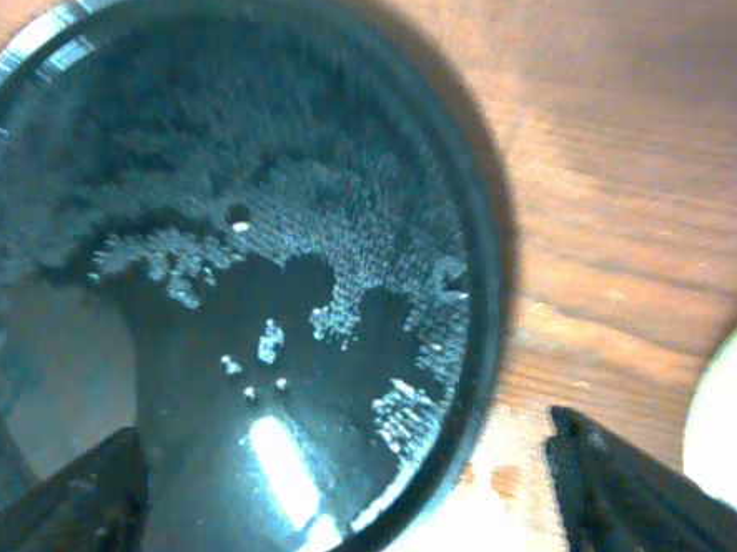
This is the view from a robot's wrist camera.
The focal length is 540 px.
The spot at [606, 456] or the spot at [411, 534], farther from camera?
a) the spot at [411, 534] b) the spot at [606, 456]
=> a) the spot at [411, 534]
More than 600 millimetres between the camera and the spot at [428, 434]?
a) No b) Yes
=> a) No
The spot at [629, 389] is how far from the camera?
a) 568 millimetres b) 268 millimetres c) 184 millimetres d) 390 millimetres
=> b) 268 millimetres
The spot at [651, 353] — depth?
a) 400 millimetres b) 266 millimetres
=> b) 266 millimetres
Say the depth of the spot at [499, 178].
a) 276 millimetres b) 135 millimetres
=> a) 276 millimetres
